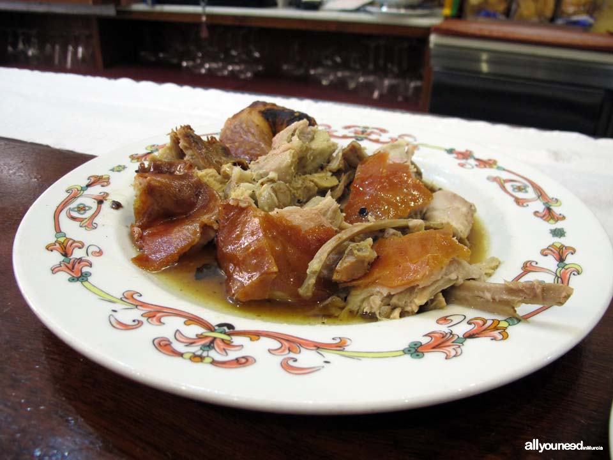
Q: So how far away from us is the browned meat piece at (507,295) in this picture?
A: Approx. 271 millimetres.
Q: please estimate depth for the shredded meat at (410,294)
A: Approx. 293 millimetres.
Q: The crispy pork skin at (267,252) and the spot at (302,172): how much farther off is the second one?
A: Approx. 85 millimetres.
Q: Now find how far the crispy pork skin at (267,252) is from the browned meat piece at (507,295).
A: Approx. 106 millimetres.
Q: Could you estimate how far the spot at (363,352) is from the camera?
A: Approx. 251 millimetres.
Q: I need to know: is the spot at (35,384) over 600 millimetres from the camera?
A: No.
Q: What's the spatial distance between the shredded meat at (410,294) and the spot at (363,352)?
A: Approx. 52 millimetres.
